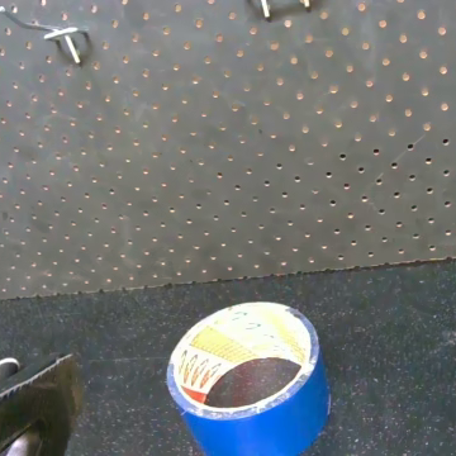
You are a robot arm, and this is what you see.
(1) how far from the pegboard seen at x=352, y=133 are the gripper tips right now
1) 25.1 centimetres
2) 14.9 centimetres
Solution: 1
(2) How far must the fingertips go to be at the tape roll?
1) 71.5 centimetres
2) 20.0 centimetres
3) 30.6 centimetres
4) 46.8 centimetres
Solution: 2
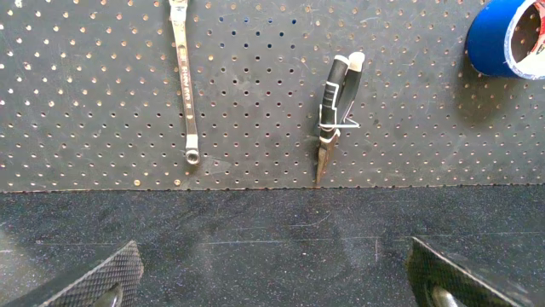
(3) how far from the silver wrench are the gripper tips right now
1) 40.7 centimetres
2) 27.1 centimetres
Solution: 2
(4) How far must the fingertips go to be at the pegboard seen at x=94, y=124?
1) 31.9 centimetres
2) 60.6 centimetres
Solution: 1
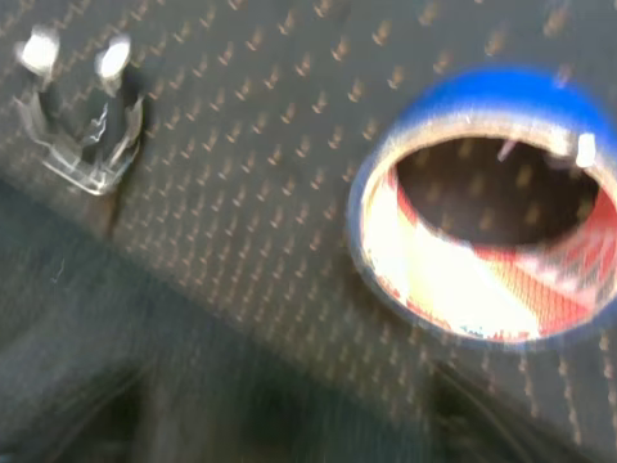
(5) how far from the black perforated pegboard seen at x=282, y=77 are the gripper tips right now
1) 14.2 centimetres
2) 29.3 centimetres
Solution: 1
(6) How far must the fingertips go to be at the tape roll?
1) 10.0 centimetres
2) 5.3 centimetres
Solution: 1
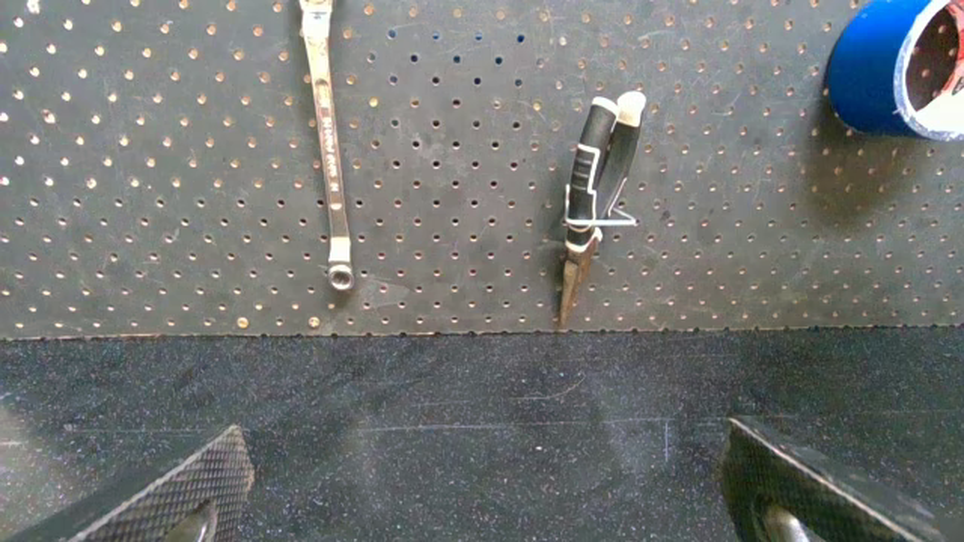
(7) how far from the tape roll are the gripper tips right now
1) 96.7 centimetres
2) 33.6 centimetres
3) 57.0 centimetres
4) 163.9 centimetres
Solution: 2
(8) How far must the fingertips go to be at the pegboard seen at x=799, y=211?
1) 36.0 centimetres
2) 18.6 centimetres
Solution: 1
